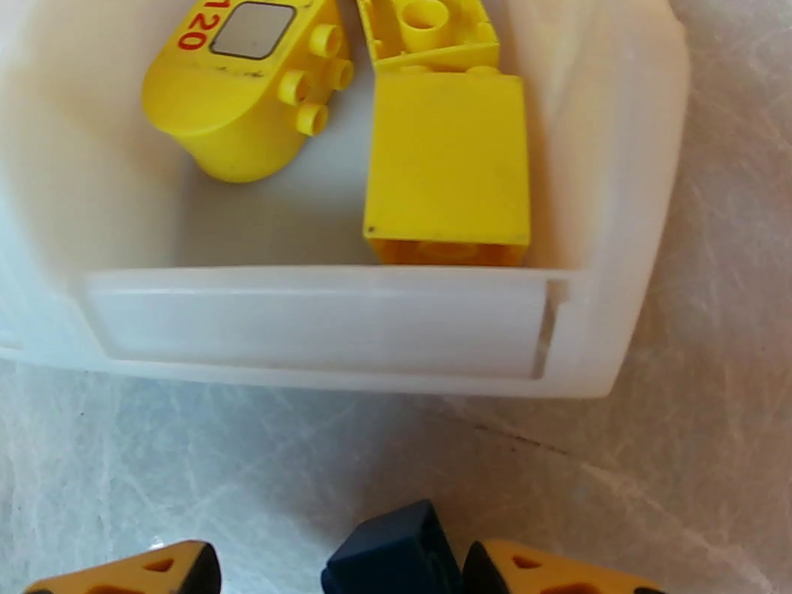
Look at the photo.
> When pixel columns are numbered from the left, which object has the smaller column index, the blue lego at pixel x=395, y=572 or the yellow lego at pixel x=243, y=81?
The yellow lego
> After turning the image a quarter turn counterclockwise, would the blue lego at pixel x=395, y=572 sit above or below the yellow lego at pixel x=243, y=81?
Above
